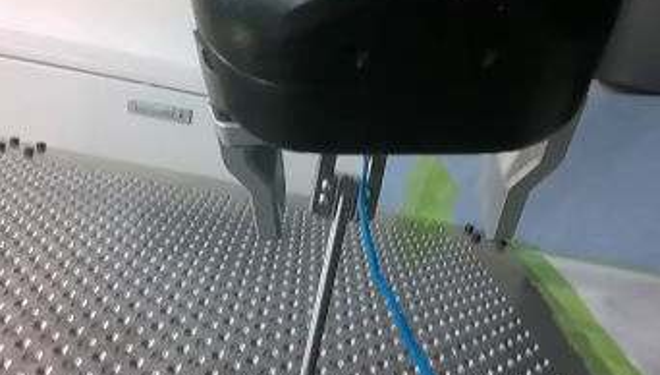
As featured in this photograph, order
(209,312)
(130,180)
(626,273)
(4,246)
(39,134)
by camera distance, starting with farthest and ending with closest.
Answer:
1. (39,134)
2. (626,273)
3. (130,180)
4. (4,246)
5. (209,312)

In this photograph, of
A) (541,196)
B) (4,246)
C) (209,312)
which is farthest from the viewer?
(541,196)

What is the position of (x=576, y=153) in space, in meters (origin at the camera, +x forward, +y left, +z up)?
(1.001, -0.421, 0.058)

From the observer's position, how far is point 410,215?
70.4cm

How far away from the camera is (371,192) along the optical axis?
0.933 ft

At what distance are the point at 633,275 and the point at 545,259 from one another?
11.3 centimetres

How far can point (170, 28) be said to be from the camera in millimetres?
1332

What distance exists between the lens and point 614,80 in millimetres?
1232

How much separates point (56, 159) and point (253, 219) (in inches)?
9.21

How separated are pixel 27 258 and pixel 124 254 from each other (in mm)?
64

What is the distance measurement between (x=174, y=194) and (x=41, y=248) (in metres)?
0.185

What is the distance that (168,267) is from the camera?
43.4 centimetres

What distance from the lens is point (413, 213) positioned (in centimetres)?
71.4

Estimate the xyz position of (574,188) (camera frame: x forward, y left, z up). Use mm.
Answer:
(936, -391, -2)

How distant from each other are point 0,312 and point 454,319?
30.4cm

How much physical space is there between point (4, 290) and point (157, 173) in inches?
12.39

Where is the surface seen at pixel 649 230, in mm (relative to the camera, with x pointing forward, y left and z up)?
(861, -471, -64)

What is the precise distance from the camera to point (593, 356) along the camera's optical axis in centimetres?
43.2

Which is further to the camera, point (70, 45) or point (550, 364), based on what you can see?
point (70, 45)

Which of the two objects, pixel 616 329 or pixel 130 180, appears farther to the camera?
pixel 130 180

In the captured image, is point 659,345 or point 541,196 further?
point 541,196

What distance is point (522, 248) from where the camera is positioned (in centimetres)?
66.8

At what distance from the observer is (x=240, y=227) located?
0.547 metres
